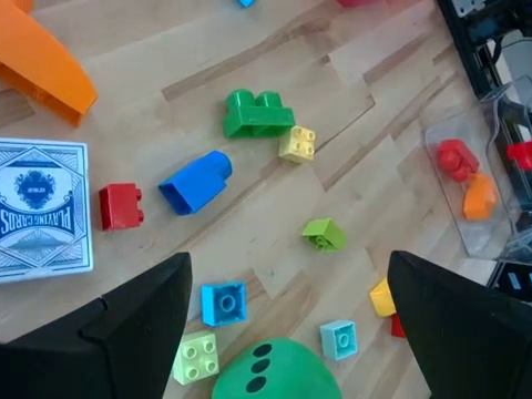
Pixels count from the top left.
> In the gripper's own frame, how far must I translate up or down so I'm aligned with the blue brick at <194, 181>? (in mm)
down by 26
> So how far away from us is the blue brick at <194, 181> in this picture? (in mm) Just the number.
285
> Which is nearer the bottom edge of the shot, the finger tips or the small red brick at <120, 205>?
the finger tips
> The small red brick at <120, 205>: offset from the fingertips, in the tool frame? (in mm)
left by 110, down by 33, forward by 140
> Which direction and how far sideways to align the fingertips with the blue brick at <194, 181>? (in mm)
left by 64
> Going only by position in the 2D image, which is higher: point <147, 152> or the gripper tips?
point <147, 152>
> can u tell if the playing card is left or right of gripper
left
